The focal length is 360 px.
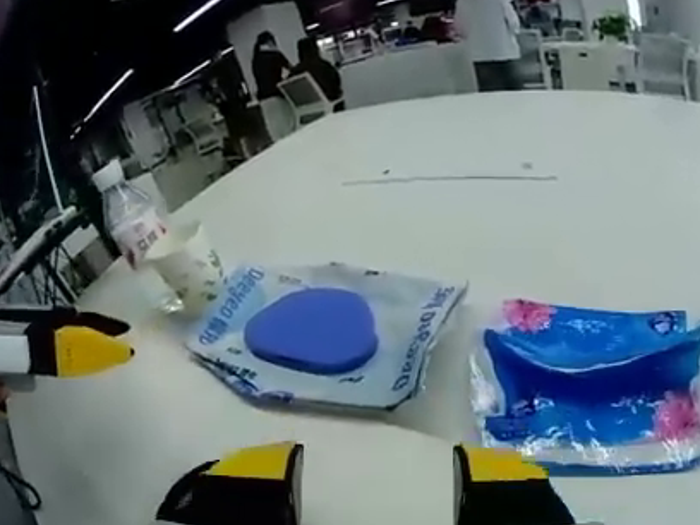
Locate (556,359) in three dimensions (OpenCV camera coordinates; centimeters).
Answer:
(10.2, 4.7, 15.3)

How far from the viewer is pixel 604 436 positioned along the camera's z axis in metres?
0.130

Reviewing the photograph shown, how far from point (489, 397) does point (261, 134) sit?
4123 millimetres

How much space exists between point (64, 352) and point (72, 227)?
57.8cm

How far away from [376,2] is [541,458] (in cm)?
397.4

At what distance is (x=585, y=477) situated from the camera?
0.121 meters

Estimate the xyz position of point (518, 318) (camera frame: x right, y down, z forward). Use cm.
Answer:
(10.5, 3.4, 20.6)

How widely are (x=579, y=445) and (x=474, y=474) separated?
0.340ft

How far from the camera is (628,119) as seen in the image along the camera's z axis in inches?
19.06

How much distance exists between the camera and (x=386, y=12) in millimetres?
3004

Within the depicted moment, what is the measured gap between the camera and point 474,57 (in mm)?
2179

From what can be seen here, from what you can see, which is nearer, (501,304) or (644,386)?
(644,386)

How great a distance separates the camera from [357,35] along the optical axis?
313.3 cm

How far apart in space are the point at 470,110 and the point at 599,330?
2.153 feet

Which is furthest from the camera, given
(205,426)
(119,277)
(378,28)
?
(378,28)

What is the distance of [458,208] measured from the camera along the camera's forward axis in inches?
14.31

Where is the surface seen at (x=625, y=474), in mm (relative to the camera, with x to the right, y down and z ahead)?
(130, 99, 112)

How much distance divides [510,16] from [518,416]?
8.849 feet

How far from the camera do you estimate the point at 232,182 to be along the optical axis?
2.515 ft

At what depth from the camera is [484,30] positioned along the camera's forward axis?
6.594 ft

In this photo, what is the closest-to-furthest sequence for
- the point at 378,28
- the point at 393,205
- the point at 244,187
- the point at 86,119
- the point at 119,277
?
1. the point at 393,205
2. the point at 119,277
3. the point at 244,187
4. the point at 378,28
5. the point at 86,119

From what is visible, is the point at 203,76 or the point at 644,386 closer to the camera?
the point at 644,386

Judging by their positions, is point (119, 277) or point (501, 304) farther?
point (119, 277)
